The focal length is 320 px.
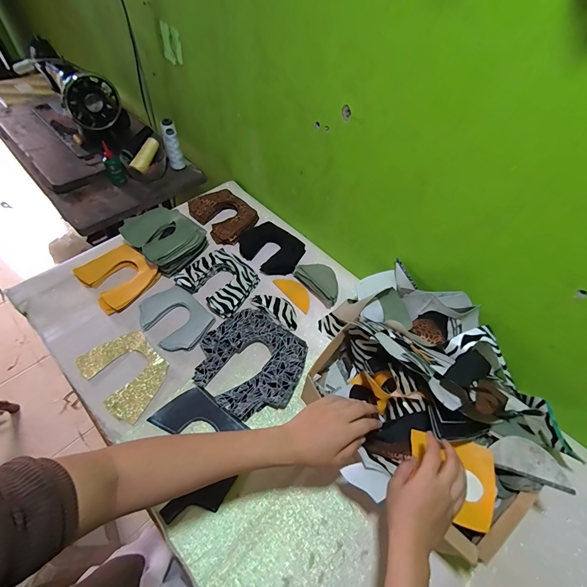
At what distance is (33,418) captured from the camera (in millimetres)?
1175

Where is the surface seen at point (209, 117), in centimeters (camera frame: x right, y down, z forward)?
(-23.4, -48.7, 88.4)

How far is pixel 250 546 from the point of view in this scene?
471 mm

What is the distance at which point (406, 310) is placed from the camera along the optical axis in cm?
63.4

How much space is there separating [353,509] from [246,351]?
324mm

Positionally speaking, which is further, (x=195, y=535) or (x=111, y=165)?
(x=111, y=165)

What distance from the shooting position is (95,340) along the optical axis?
0.64 metres

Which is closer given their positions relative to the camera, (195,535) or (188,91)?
(195,535)

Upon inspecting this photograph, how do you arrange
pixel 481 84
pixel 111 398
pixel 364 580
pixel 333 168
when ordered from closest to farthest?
pixel 481 84 → pixel 364 580 → pixel 111 398 → pixel 333 168

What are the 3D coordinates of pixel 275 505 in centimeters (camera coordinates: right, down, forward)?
(-2.8, 33.4, 50.3)

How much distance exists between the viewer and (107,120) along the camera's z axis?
89.9 centimetres

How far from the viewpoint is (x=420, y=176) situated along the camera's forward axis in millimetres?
527

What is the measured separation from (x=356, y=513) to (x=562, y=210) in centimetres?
52.4

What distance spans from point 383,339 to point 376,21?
0.45 metres

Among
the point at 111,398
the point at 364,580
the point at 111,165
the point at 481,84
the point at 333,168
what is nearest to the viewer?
the point at 481,84

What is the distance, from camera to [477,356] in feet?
1.77

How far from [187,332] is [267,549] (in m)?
0.39

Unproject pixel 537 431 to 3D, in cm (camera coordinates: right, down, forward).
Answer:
(38.3, 21.7, 50.1)

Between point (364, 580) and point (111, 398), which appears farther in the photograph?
point (111, 398)

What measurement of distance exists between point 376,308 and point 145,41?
94.1 centimetres

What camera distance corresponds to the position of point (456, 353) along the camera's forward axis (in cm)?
55.2

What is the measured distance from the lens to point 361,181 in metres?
0.62

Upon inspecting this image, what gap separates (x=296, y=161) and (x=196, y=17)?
38.3 centimetres
